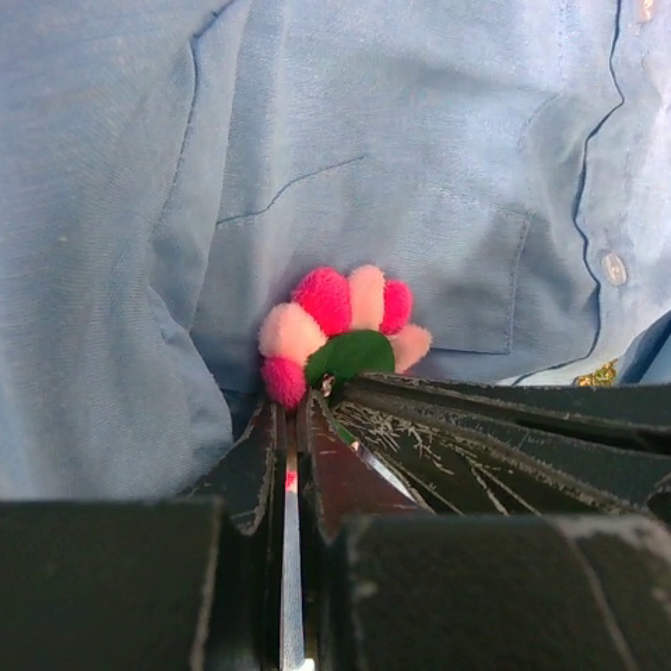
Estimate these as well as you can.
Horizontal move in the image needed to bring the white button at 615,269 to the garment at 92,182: left.
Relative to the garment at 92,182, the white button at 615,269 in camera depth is farther.
